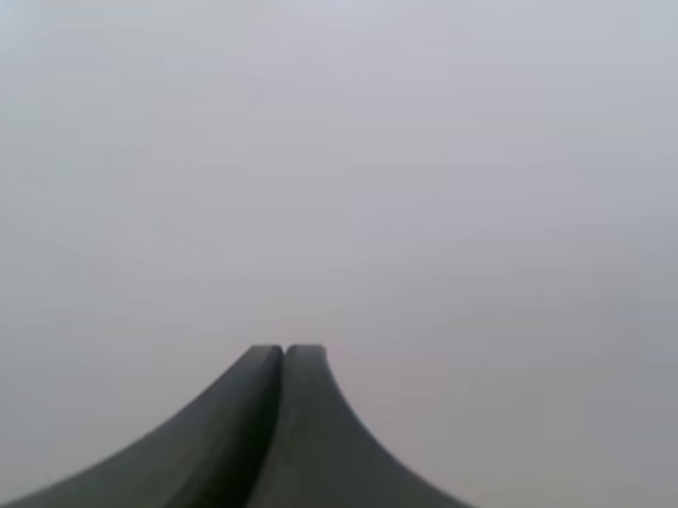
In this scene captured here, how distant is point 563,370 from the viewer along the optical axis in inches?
18.17

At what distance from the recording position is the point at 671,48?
1.406ft

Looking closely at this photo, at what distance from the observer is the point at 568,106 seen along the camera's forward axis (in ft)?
1.426

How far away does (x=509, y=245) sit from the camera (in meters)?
0.448

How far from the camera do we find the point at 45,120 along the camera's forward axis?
44.3cm

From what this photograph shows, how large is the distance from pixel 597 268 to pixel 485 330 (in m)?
0.097

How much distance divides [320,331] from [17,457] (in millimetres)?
259

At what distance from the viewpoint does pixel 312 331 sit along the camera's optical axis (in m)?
0.459

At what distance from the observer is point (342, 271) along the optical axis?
0.453 metres

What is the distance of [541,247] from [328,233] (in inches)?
6.36

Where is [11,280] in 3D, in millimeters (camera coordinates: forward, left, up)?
(457, 247, -20)

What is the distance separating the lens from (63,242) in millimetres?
453

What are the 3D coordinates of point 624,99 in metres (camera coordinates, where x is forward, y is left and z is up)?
(0.433, -0.212, 0.115)

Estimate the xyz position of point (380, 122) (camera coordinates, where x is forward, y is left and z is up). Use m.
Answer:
(0.439, -0.031, 0.097)

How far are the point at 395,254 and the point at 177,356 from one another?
0.604 ft

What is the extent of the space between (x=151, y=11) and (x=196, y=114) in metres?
0.081

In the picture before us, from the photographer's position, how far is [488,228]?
0.447 meters

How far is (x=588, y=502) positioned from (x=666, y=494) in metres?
0.065
